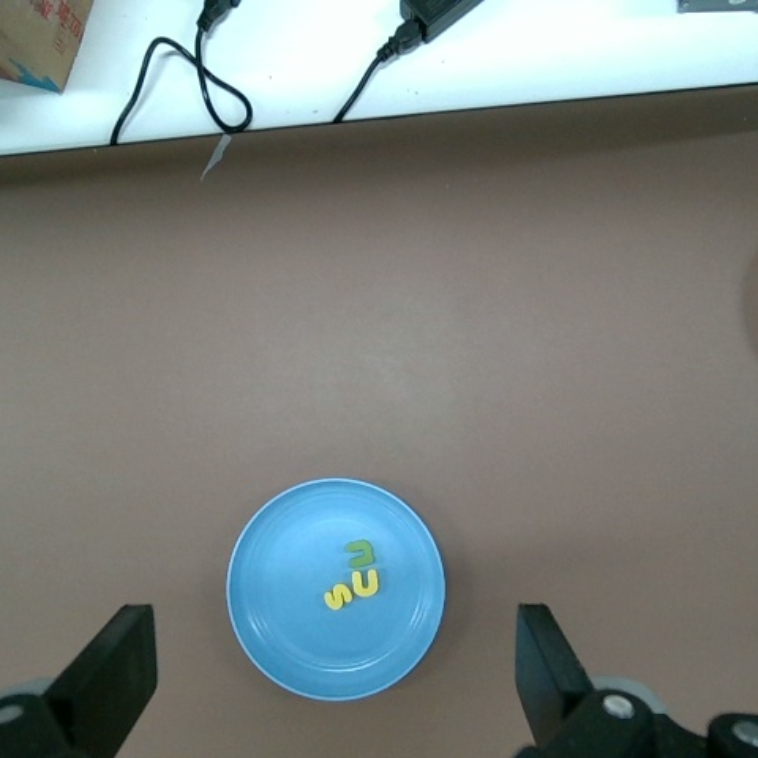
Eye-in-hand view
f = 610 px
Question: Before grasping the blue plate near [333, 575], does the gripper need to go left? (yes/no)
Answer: Yes

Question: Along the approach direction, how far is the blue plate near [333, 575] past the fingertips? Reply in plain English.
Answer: The forward distance from the fingertips along the gripper's axis to the blue plate near [333, 575] is 15.6 in.

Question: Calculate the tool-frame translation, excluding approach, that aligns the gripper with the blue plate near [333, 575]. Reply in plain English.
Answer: Aligning the claw with the blue plate near [333, 575] in the gripper's own frame takes 1.2 in to the left and 6.0 in down.

